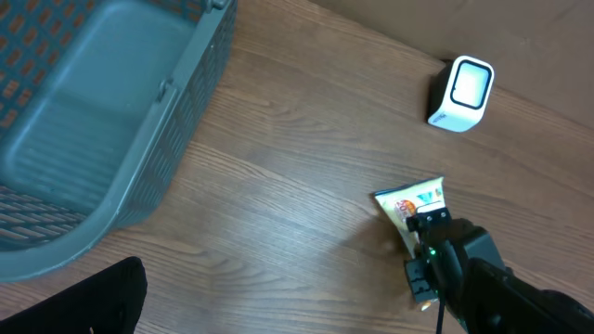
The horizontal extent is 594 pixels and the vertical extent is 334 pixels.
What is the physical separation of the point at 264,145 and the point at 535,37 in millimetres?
534

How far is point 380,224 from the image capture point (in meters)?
0.549

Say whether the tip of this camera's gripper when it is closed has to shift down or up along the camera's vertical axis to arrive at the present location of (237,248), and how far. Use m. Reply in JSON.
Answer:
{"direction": "down", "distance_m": 0.097}

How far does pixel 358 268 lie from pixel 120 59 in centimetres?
53.7

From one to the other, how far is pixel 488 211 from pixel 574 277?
0.737 feet

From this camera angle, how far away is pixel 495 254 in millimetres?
304

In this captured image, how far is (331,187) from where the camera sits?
1.791 feet

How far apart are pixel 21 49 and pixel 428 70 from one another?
701 mm

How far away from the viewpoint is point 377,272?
0.527m

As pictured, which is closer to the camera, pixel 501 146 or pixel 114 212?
pixel 114 212

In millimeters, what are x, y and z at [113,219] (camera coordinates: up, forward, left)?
(-36, 210, 130)

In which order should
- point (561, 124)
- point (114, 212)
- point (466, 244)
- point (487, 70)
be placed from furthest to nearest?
point (561, 124), point (487, 70), point (466, 244), point (114, 212)

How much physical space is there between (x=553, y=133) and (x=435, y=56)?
0.330 metres

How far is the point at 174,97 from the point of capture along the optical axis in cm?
24.3

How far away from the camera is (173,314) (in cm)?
44.9

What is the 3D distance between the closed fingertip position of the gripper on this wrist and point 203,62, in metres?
0.240

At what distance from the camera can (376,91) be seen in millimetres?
613

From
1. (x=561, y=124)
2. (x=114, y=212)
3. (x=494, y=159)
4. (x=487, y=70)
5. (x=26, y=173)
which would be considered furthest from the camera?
(x=561, y=124)

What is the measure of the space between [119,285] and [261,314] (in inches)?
17.30

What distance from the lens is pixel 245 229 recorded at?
0.498 metres

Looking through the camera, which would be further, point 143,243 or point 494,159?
point 494,159

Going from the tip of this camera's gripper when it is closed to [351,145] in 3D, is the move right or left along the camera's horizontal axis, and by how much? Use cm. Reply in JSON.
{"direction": "right", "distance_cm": 10.1}

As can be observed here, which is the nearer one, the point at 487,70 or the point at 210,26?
the point at 210,26

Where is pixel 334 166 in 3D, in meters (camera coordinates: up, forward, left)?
(0.002, 0.557, -0.066)

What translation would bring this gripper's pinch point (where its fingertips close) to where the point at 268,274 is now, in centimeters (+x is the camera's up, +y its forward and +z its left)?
(-13.9, 39.5, 4.8)

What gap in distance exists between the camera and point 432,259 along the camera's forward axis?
1.124 ft

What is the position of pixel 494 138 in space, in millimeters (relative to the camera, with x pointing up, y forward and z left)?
(63, 647, -424)
